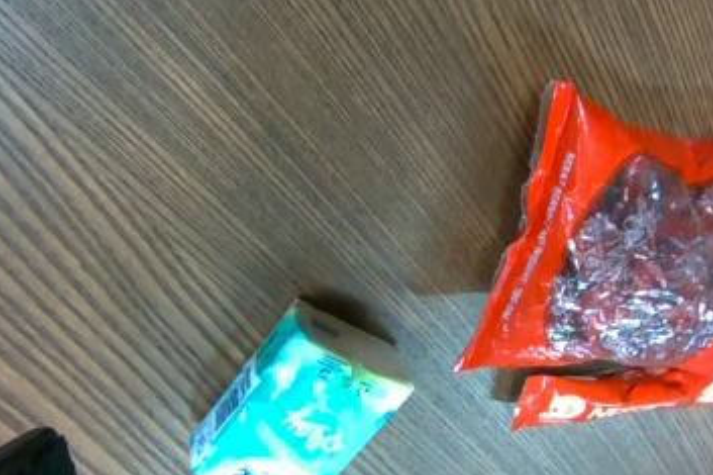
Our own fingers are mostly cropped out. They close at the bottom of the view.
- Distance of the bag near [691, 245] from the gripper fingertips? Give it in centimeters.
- 17.0 cm from the fingertips.
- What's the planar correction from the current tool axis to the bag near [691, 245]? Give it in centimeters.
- Go 10.2 cm right and 3.4 cm down.
